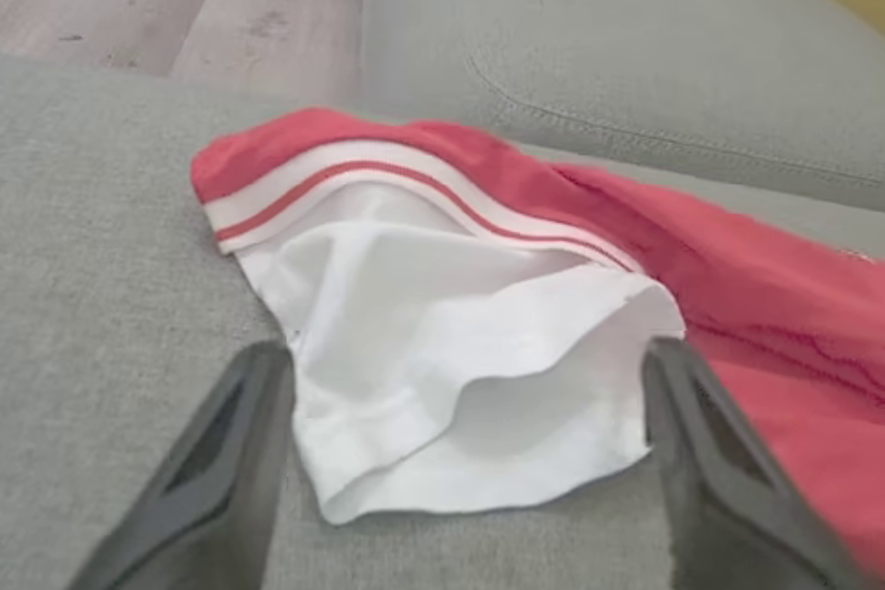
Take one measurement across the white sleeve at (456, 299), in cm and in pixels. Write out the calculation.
Physical size ≈ 11.3 cm
Opposite edges: (395, 139), (536, 505)
Size in the image = sqrt((536 - 395)^2 + (505 - 139)^2) = 392 px
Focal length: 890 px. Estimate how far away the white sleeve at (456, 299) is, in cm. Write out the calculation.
Depth = focal length * physical size / size in the image = 890 * 11.3 / 392 = 25.7 cm
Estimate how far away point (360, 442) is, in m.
0.214
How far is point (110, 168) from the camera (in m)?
0.309
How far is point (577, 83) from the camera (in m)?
0.618
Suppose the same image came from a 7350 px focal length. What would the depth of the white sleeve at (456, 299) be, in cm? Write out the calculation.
Depth = focal length * physical size / size in the image = 7350 * 11.3 / 392 = 211.9 cm
